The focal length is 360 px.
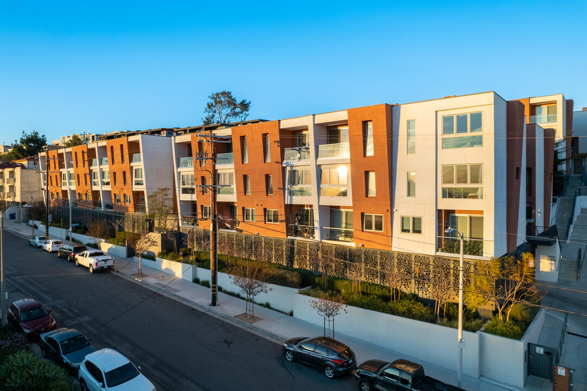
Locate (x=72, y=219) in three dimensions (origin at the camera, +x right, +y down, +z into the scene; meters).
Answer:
(-34.70, 3.71, 57.25)

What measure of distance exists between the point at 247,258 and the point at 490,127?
69.1 feet

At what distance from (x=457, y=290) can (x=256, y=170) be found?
17.9 metres

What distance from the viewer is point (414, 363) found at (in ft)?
48.5

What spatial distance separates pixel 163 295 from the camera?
90.6ft

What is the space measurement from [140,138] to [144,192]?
255 inches

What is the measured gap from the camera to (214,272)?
83.1 feet

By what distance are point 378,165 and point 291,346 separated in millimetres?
12298

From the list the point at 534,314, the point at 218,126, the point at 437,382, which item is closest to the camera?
the point at 437,382

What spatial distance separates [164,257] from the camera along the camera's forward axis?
35.6 meters

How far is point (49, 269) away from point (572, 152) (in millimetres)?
65867

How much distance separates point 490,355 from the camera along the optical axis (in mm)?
16031

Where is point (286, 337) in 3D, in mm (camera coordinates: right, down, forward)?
(-392, 7886, 20250)

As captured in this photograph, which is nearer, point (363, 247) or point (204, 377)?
point (204, 377)

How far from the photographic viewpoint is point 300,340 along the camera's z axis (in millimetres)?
17719

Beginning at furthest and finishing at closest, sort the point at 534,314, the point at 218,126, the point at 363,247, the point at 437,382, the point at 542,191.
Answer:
1. the point at 218,126
2. the point at 542,191
3. the point at 363,247
4. the point at 534,314
5. the point at 437,382

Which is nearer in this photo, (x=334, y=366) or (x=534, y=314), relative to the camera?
(x=334, y=366)

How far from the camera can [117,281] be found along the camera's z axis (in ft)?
102

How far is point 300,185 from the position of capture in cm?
2827

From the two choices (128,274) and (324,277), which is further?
(128,274)

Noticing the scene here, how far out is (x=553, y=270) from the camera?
29609 mm

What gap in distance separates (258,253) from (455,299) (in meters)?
16.3

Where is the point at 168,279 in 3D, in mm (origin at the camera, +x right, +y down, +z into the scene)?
(-10901, 7370, 31828)
